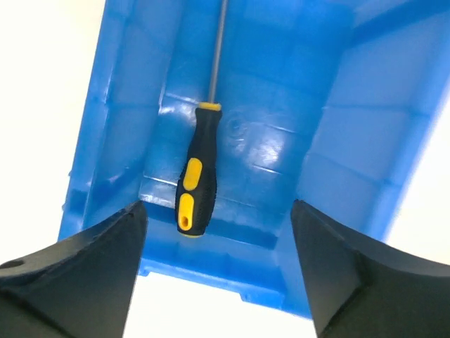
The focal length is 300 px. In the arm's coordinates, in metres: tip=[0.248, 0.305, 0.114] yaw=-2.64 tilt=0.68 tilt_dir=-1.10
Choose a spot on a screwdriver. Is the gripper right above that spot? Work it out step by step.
Screwdriver: pixel (195, 177)
Where the gripper would land: (218, 171)
Offset right in the image ≈ -0.017 m
Offset up in the image ≈ -0.002 m
Image right, in the arm's axes = (cos(yaw), sin(yaw)) = (cos(-2.64), sin(-2.64)) = (-0.877, -0.481)
Image up, in the arm's axes = (-sin(yaw), cos(yaw)) = (0.481, -0.877)
Move = offset right × image right + offset up × image up = -0.017 × (-0.877, -0.481) + (-0.002) × (0.481, -0.877) = (0.014, 0.010) m
Target = tip + move = (0.248, 0.305) + (0.014, 0.010) = (0.262, 0.315) m
Distance to move = √(0.014² + 0.010²) = 0.017 m
Lined up (within 0.02 m)? 0.017 < 0.02, so yes
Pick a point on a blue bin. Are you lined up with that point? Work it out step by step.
Blue bin: pixel (276, 92)
Where the gripper would land: (218, 171)
Offset right in the image ≈ 0.046 m
Offset up in the image ≈ 0.060 m
Image right, in the arm's axes = (cos(yaw), sin(yaw)) = (cos(-2.64), sin(-2.64)) = (-0.877, -0.481)
Image up, in the arm's axes = (-sin(yaw), cos(yaw)) = (0.481, -0.877)
Move = offset right × image right + offset up × image up = 0.046 × (-0.877, -0.481) + 0.060 × (0.481, -0.877) = (-0.011, -0.075) m
Target = tip + move = (0.248, 0.305) + (-0.011, -0.075) = (0.237, 0.230) m
Distance to move = √((-0.011)² + (-0.075)²) = 0.076 m
Lined up (within 0.02 m)? 0.076 ≥ 0.02, so no
